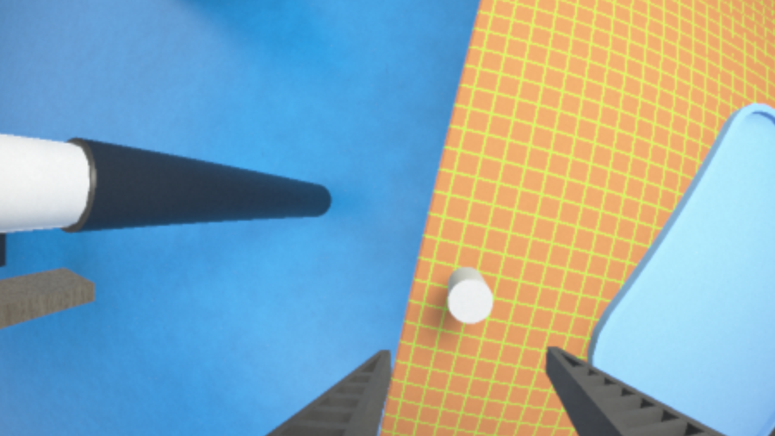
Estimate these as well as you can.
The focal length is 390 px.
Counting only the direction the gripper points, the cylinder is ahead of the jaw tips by 66 mm.
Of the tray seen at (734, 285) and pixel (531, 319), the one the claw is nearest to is pixel (531, 319).
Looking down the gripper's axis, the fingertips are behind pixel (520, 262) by 117 mm.
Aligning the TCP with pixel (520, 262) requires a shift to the right.
